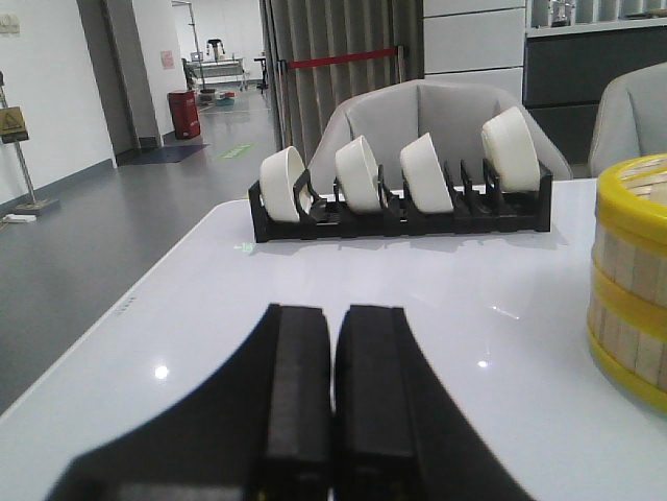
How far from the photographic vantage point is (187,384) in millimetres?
440

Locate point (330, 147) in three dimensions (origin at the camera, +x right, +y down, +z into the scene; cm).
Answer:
(-0.7, -15.6, 100.2)

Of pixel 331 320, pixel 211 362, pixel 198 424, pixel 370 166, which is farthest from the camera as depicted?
pixel 370 166

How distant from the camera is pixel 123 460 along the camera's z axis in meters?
0.06

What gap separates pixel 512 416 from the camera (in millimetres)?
368

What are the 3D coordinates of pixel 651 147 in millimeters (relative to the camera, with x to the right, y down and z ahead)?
(610, -152, 989)

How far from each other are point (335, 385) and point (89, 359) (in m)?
0.47

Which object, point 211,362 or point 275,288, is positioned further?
point 275,288

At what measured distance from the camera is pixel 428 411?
8.0 cm

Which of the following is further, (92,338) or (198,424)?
(92,338)

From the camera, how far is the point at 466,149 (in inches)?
39.79

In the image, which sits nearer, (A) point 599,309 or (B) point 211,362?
(A) point 599,309

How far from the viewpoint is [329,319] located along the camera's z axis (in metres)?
0.52

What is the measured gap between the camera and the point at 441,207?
69.1cm

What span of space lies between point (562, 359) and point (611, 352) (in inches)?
1.67

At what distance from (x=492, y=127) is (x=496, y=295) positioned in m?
0.26

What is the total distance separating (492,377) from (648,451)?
0.373 ft

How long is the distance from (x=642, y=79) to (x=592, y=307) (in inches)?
30.79

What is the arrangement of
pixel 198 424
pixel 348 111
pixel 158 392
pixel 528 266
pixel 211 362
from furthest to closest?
pixel 348 111 > pixel 528 266 > pixel 211 362 > pixel 158 392 > pixel 198 424

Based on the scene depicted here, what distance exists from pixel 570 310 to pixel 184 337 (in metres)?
0.38

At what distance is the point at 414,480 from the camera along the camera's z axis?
6.9 centimetres

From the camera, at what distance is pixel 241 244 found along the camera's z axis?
741 mm

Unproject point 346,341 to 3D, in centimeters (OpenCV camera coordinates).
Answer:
(0.2, 2.2, 9.9)
